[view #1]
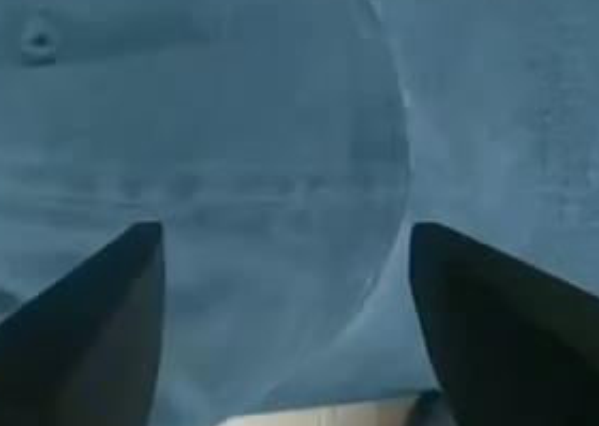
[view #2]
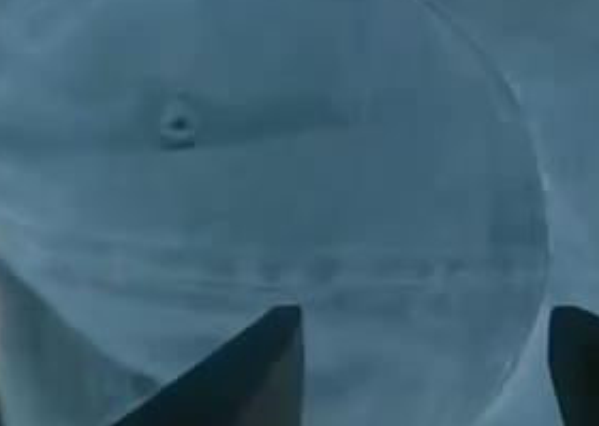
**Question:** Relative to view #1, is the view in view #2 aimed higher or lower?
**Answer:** higher

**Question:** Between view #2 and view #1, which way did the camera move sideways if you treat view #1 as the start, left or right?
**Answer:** left

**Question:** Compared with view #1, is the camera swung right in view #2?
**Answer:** no

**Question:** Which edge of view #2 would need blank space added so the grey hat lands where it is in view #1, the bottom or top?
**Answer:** bottom

